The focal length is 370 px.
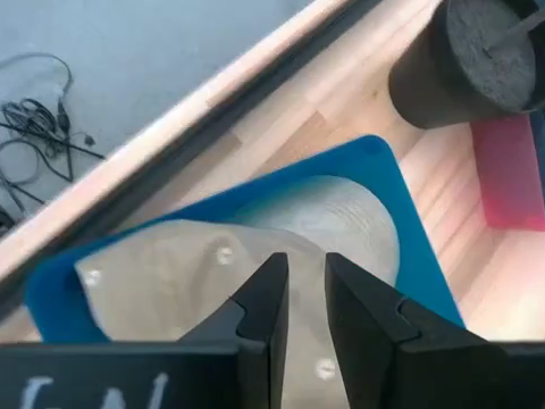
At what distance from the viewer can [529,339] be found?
0.38 metres

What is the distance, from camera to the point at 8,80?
3.386 feet

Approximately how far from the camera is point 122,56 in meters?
1.14

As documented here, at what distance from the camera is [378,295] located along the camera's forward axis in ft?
0.25

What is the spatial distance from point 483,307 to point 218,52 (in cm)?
114.5

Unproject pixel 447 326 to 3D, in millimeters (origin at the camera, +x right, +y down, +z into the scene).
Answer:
(30, 21, 63)

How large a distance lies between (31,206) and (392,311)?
3.819 feet

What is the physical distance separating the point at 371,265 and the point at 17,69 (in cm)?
120.8

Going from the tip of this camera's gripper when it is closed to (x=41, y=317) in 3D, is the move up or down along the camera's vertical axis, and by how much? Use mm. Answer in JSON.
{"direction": "down", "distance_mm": 40}

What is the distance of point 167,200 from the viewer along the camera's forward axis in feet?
0.92

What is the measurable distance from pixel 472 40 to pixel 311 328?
0.27 m

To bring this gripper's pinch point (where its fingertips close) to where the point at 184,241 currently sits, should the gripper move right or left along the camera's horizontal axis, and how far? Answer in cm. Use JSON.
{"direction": "left", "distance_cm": 5.4}

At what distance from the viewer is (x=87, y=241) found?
256mm

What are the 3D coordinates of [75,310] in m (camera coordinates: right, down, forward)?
(-0.121, 0.065, 0.224)

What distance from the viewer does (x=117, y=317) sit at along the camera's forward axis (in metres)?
0.18

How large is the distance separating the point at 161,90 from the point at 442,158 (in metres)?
1.00

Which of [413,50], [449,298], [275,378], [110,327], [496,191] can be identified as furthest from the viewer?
[496,191]

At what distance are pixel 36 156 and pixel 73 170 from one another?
0.332ft

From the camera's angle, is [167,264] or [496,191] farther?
[496,191]

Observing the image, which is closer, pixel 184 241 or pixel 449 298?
pixel 184 241

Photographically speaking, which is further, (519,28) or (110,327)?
(519,28)

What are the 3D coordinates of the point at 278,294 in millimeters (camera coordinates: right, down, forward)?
(1, 19, 77)

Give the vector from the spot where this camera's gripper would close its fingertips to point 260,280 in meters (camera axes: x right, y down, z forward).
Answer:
(-0.013, -0.003, -0.025)

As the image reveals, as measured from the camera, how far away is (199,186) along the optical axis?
292 mm

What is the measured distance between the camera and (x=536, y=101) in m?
0.30

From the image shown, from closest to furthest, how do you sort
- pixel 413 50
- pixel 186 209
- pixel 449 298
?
pixel 186 209, pixel 449 298, pixel 413 50

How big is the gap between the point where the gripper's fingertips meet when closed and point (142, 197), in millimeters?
197
